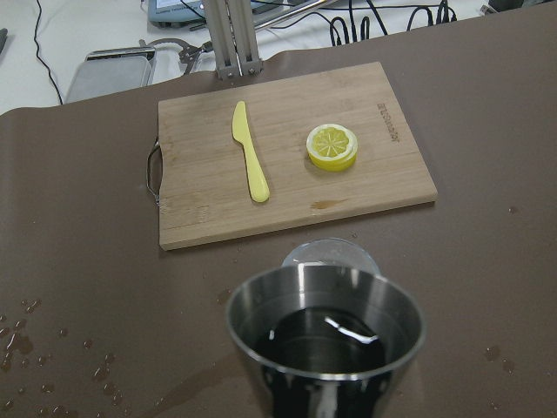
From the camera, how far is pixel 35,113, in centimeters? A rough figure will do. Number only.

62

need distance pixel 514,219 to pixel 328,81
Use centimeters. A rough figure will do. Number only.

30

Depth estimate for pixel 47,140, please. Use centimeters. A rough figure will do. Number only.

59

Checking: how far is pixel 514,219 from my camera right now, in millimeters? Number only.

461

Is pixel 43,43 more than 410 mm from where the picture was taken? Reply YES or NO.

YES

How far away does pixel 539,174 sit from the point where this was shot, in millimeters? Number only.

487

